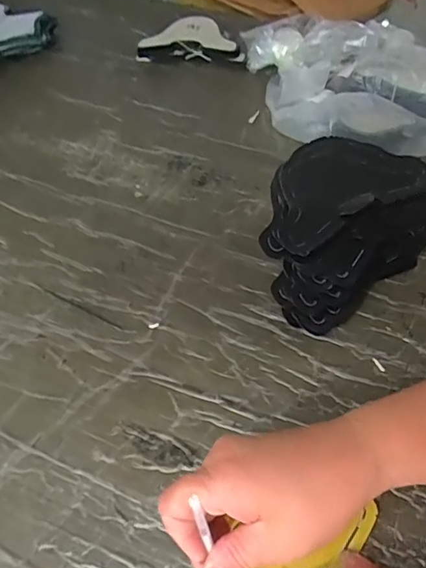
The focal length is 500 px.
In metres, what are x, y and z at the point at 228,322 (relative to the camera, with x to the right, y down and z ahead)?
(0.015, 0.034, 0.453)

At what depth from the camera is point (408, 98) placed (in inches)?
21.19

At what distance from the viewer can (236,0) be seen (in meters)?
0.772

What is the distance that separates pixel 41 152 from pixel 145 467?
0.398 metres

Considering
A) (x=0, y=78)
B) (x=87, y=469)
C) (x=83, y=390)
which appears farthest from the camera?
(x=0, y=78)

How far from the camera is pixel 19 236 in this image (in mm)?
536

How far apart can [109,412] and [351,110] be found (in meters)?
0.403

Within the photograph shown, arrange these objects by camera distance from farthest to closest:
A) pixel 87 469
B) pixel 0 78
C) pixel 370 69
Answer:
pixel 0 78 > pixel 370 69 > pixel 87 469

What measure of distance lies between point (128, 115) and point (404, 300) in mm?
404

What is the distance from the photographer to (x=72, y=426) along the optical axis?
0.411 meters

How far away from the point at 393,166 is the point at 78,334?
1.031ft

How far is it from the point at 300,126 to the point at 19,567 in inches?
18.97

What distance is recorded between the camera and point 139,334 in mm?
455

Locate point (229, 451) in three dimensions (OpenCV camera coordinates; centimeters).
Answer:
(1.0, 9.2, 28.2)

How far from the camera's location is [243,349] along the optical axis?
435mm

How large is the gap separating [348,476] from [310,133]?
401mm

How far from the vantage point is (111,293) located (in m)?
0.486

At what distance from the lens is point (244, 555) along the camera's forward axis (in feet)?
0.920

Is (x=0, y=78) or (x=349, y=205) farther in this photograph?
(x=0, y=78)

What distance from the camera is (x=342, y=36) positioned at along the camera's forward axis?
1.855 feet

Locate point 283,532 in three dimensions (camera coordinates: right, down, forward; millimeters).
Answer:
(37, 131, 268)

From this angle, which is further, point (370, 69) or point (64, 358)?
point (370, 69)
